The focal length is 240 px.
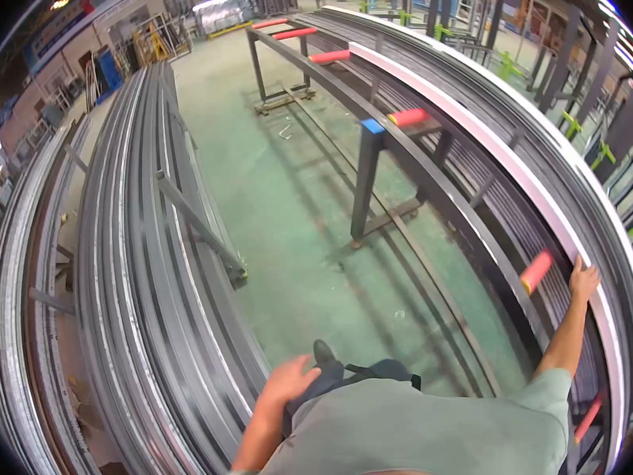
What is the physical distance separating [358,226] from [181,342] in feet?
3.375

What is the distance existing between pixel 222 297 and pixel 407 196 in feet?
4.884

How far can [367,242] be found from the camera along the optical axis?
5.179ft

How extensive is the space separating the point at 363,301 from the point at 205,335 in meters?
0.940

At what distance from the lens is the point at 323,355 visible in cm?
124.2

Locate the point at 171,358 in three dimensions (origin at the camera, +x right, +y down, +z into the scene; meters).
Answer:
(-0.512, 0.428, 0.671)

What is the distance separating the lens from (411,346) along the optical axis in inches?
48.14

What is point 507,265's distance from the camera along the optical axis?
50.8 cm

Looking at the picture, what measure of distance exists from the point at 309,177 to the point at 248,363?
145.9 cm

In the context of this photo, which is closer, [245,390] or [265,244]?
[245,390]

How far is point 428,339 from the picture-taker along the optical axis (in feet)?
4.063

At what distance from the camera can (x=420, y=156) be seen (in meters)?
0.685

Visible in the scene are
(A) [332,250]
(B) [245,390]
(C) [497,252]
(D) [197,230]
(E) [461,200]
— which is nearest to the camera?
(C) [497,252]

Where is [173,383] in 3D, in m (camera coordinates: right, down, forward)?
(-0.498, 0.505, 0.628)

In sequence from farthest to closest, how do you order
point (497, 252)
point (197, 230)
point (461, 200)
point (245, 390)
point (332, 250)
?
point (332, 250), point (197, 230), point (245, 390), point (461, 200), point (497, 252)

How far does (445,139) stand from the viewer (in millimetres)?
1101

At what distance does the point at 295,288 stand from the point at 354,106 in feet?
3.522

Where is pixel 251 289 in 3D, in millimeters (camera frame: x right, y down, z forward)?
(-407, 328, 1472)

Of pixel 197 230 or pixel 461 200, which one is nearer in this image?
pixel 461 200

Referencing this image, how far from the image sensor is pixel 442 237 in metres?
1.596

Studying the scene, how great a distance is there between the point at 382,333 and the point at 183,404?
42.58 inches

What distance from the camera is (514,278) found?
49.3 centimetres
